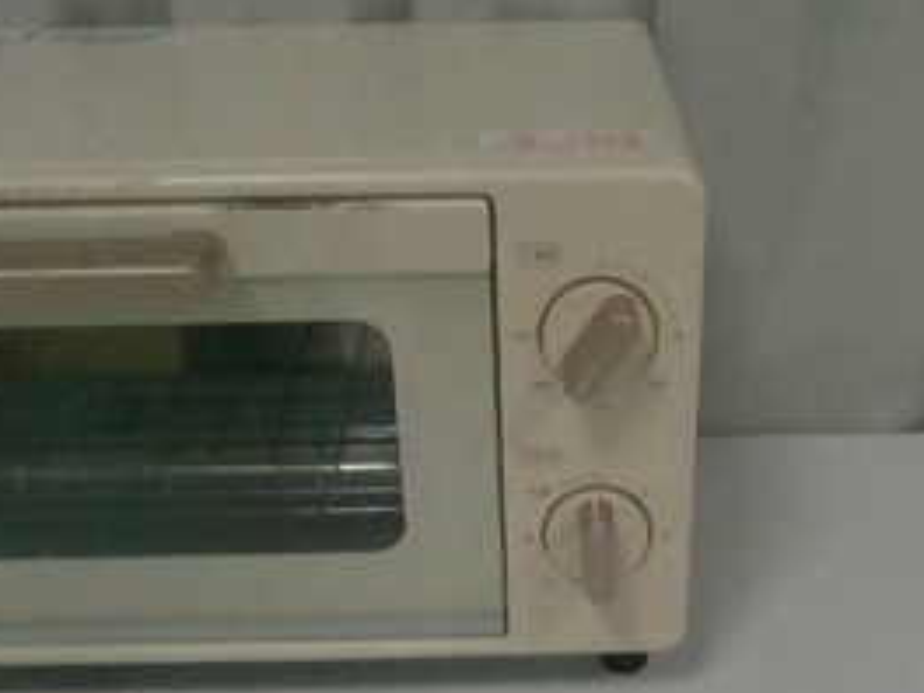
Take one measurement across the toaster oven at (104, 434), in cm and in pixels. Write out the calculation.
Physical span ≈ 22.7 cm
Edge pixels: (96, 33), (109, 659)
Span in pixels = √((109 − 96)² + (659 − 33)²) = 626 px
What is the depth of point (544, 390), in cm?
41.9
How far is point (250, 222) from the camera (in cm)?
38.6
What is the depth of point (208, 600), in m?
0.468
